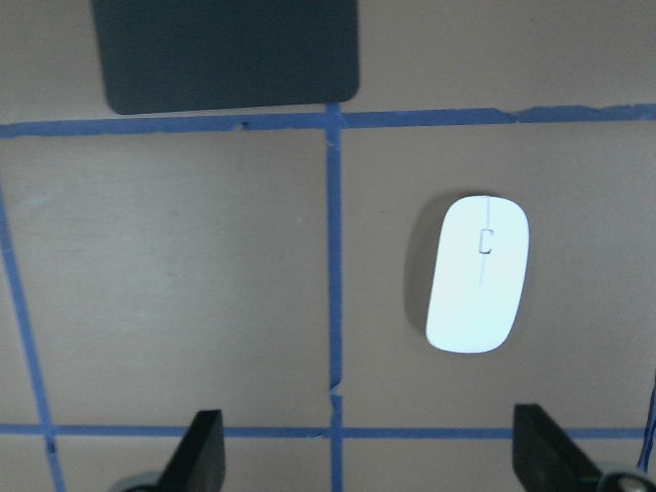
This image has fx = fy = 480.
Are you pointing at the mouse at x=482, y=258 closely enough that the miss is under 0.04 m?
No.
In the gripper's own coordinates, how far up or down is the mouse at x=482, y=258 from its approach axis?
Up by 0.033 m.
